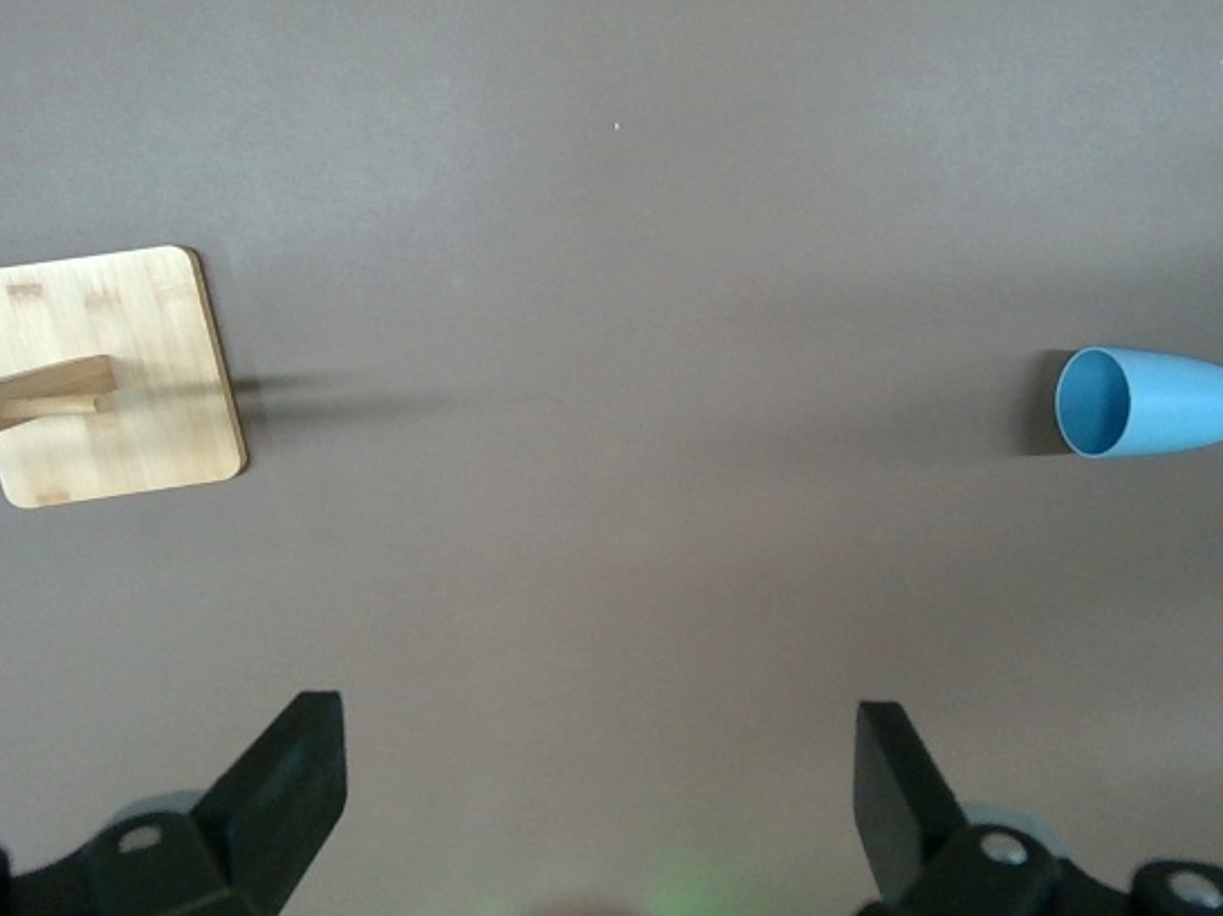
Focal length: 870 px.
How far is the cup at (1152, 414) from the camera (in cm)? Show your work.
Actual span ≈ 6.9 cm
Opposite edges: (1152, 353), (1152, 454)
Span in pixels = 454 − 353 = 101 px
Depth = focal length × actual span / span in pixels = 870 × 6.9 / 101 = 59.4 cm
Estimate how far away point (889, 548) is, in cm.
66.2
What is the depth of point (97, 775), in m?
0.648
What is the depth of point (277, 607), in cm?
63.1
